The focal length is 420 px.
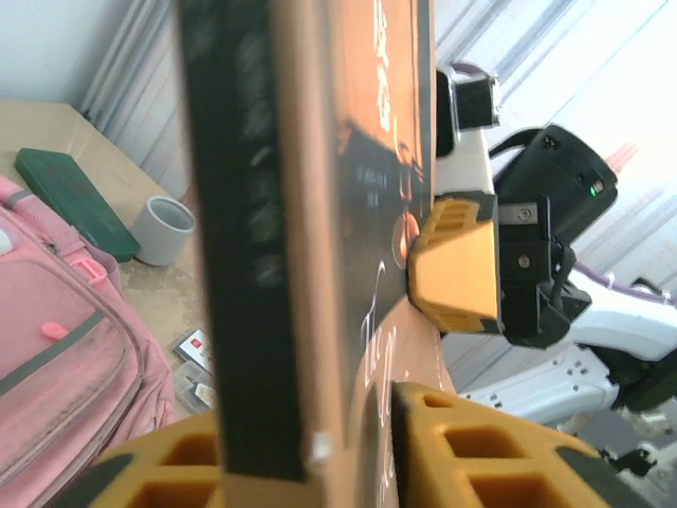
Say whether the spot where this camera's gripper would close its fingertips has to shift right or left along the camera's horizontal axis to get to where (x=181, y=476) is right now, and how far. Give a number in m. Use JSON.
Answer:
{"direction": "left", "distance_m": 0.024}

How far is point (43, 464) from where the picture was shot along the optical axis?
0.927 ft

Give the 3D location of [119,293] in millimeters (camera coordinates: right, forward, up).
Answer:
(-258, 494, -47)

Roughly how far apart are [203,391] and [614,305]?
0.414 metres

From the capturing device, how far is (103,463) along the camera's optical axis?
62mm

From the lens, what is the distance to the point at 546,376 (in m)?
0.457

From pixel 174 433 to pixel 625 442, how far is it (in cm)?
117.1

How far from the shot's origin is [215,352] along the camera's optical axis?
0.048 metres

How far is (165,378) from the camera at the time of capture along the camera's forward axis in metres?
0.410

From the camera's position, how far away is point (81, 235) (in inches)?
20.11

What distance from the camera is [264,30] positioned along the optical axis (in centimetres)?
4.3

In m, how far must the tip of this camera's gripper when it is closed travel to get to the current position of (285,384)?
0.050

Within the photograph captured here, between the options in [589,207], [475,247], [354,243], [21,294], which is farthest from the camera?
[21,294]

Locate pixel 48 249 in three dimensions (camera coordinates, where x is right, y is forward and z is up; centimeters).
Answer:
(-29.9, 42.8, 0.5)

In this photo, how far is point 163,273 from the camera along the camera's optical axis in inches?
23.28

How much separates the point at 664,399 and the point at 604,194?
0.325 m

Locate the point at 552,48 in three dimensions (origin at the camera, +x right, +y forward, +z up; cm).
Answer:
(32.8, 61.8, 30.9)

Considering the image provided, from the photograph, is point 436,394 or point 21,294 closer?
point 436,394

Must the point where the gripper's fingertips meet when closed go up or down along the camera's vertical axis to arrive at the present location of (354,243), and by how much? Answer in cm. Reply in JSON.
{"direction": "up", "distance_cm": 3.6}

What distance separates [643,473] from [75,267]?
1077 mm

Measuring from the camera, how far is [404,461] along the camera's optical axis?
78mm

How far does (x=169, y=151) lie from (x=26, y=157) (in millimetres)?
270

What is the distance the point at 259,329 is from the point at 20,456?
32.9 centimetres

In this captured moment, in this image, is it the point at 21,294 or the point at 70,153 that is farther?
the point at 70,153

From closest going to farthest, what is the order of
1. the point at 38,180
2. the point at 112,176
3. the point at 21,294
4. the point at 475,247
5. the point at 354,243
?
the point at 354,243, the point at 475,247, the point at 21,294, the point at 38,180, the point at 112,176

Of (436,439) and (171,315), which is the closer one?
(436,439)

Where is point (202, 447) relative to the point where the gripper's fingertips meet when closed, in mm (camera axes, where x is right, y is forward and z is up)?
(-25, -21, 1)
